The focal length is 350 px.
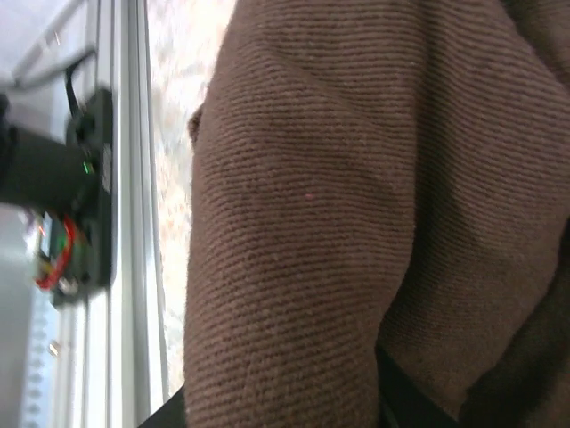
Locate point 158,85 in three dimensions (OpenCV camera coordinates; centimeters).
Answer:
(-11.2, -11.1, 29.8)

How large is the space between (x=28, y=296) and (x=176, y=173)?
0.216 m

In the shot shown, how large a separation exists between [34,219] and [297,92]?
1.158 ft

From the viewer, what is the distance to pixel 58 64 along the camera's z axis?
456 mm

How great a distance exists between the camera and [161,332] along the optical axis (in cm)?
22.0

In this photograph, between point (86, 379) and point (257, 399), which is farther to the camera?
point (86, 379)

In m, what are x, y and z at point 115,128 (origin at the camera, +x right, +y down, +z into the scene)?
(-0.155, -0.077, 0.311)

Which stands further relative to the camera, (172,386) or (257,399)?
(172,386)

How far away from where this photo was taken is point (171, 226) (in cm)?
23.9

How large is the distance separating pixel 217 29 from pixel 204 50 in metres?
0.018

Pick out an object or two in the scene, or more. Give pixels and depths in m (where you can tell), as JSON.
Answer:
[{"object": "long pants", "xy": [293, 223]}, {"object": "rail", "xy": [134, 223], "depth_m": 0.266}]

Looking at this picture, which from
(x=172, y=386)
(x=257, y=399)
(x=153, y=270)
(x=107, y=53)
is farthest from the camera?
(x=107, y=53)

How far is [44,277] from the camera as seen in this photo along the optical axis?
11.28 inches

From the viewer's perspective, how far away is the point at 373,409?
0.054 metres

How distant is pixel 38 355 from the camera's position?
0.954 feet

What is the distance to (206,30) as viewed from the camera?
275 millimetres

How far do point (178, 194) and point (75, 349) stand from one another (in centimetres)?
14.5

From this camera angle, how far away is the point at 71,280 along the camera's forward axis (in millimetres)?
275
